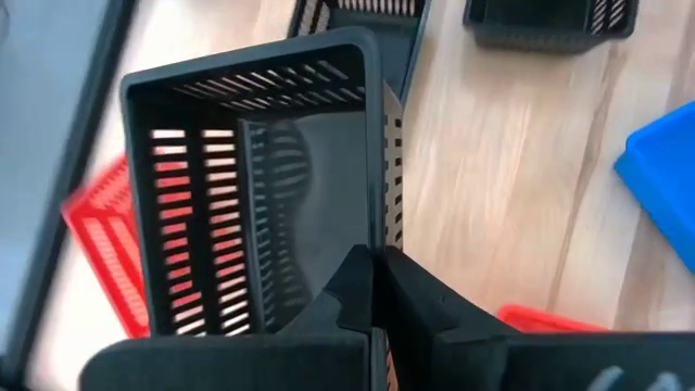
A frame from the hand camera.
Q: Is it the spot at pixel (564, 249) or the spot at pixel (375, 253) that's farther from the camera?
[A] the spot at pixel (375, 253)
[B] the spot at pixel (564, 249)
A: [B] the spot at pixel (564, 249)
Q: Along the viewing direction, how far away is the spot at pixel (199, 281)?
[A] 23.5 centimetres
[B] 15.4 centimetres
[C] 10.0 centimetres
A: [B] 15.4 centimetres
Q: Going by depth from the camera, is the spot at pixel (521, 89) the nearer one relative to the spot at pixel (535, 336)?
[A] No
[B] Yes
A: [A] No
